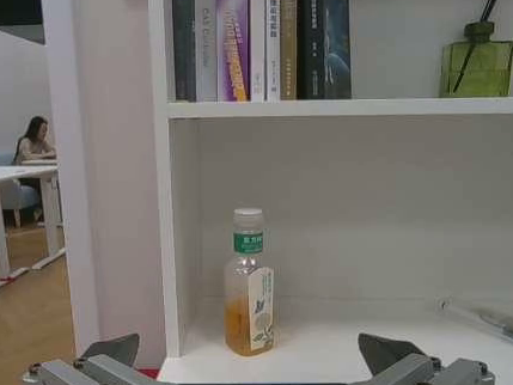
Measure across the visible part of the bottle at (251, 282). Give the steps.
True size ≈ 6.6 cm
Edge pixels: (225, 282), (273, 282)
Size in pixels = 273 - 225 = 48 px
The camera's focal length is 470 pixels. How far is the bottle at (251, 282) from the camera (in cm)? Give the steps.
Depth = focal length * true size / size in pixels = 470 * 6.6 / 48 = 64.6 cm
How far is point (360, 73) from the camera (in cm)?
77.0
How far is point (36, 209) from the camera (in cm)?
525.0
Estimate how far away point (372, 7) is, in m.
0.744
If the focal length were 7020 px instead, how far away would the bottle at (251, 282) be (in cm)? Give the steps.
Depth = focal length * true size / size in pixels = 7020 * 6.6 / 48 = 965.2 cm
